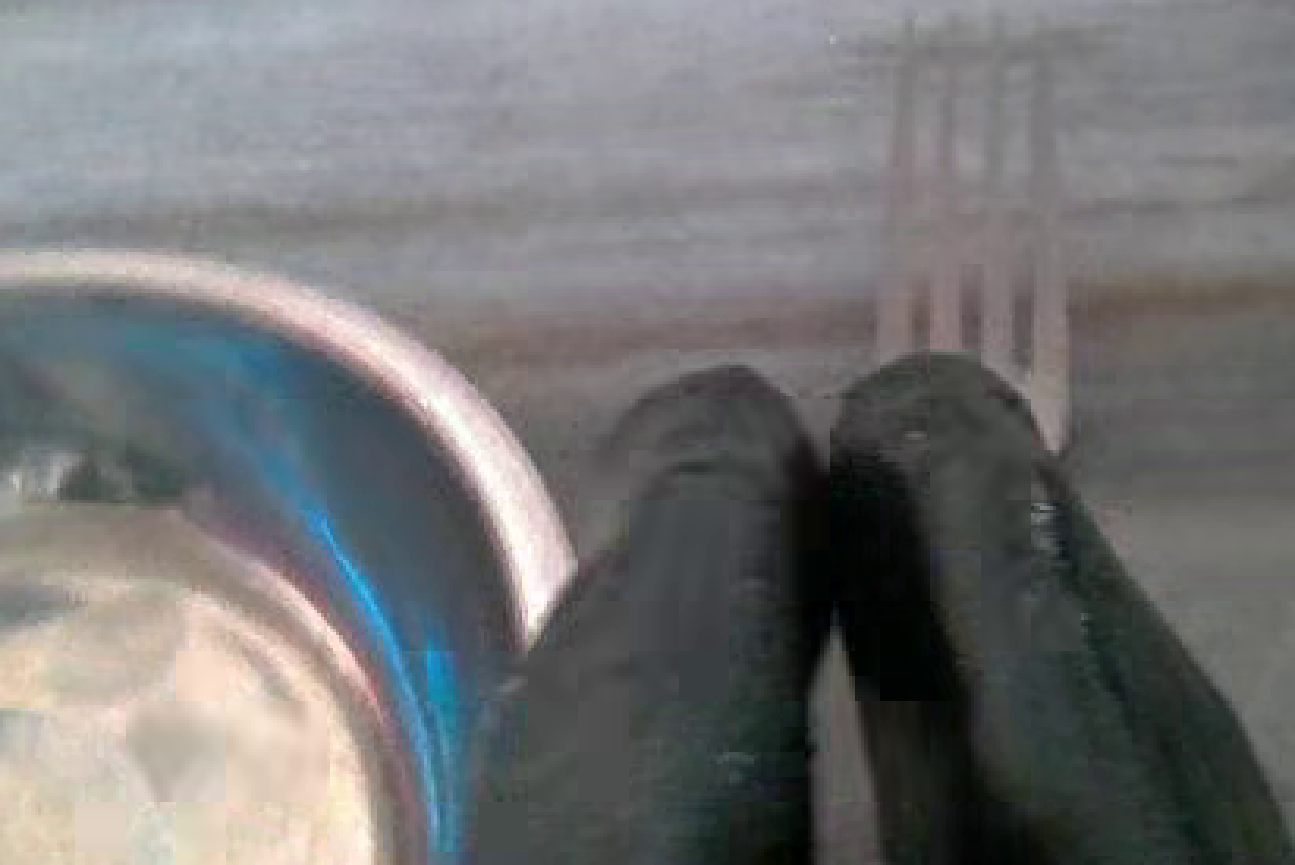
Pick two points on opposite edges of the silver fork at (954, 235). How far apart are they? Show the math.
True size ~ 2.4 cm
Edge pixels: (887, 235), (1060, 235)
Size in pixels = 1060 - 887 = 173 px
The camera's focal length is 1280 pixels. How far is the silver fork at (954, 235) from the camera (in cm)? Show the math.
Depth = focal length * true size / size in pixels = 1280 * 2.4 / 173 = 17.8 cm
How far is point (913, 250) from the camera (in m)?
0.175
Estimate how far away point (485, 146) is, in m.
0.205
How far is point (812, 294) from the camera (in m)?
0.169
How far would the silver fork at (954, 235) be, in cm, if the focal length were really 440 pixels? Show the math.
Depth = focal length * true size / size in pixels = 440 * 2.4 / 173 = 6.1 cm
